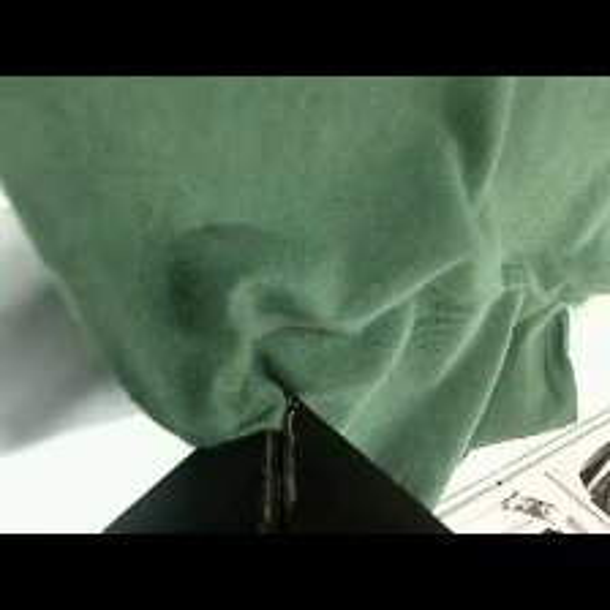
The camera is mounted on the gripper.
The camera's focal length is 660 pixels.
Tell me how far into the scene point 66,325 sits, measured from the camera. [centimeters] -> around 11.3 centimeters
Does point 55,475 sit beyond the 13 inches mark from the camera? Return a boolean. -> false
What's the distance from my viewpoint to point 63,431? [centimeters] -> around 13.1 centimeters
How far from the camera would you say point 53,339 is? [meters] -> around 0.114 meters
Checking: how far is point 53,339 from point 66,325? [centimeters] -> around 0.3 centimeters
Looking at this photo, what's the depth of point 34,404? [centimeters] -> around 12.1 centimeters
